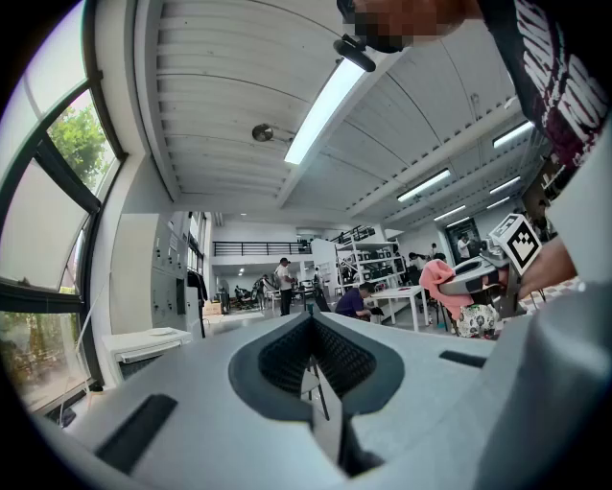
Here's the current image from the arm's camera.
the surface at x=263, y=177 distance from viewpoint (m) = 2.11
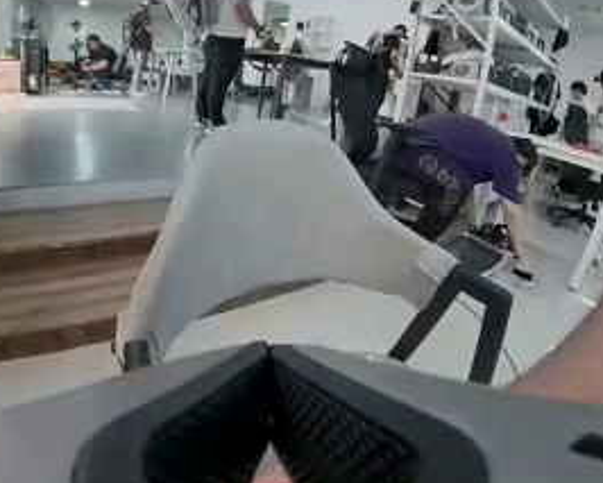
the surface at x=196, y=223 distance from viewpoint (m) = 0.43
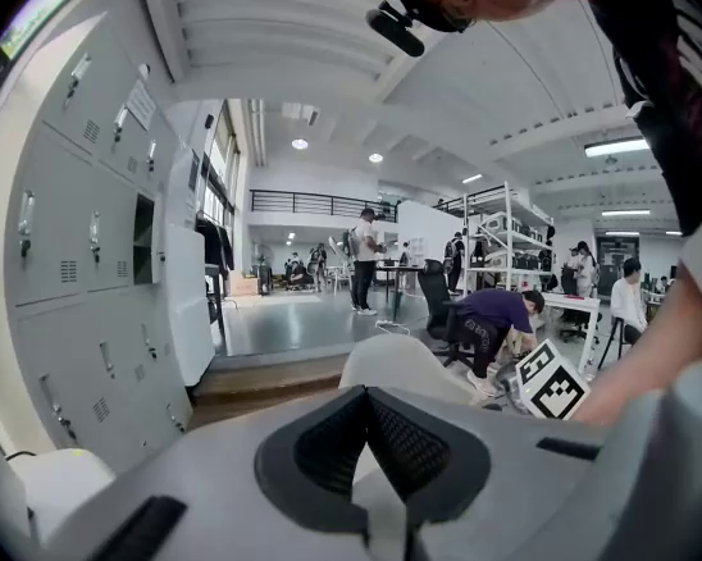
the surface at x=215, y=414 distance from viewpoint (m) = 0.91
